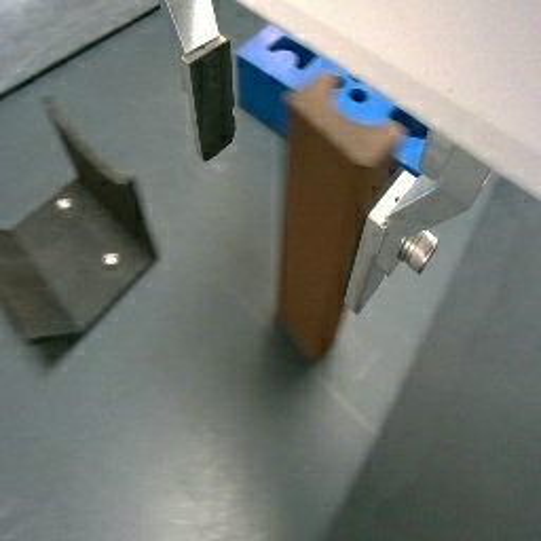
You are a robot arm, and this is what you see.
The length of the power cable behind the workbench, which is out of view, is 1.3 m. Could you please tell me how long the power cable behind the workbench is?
1.3 m

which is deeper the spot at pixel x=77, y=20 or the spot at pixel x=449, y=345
The spot at pixel x=77, y=20.

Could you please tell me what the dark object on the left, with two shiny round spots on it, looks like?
A dark bracket-like holder with upright sides

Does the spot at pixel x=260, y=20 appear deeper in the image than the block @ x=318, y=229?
Yes.

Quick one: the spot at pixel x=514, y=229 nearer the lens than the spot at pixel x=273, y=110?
Yes.

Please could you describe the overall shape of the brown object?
Tall and block-like, with a curved notch

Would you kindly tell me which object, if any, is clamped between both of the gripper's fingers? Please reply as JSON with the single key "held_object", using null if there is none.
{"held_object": null}

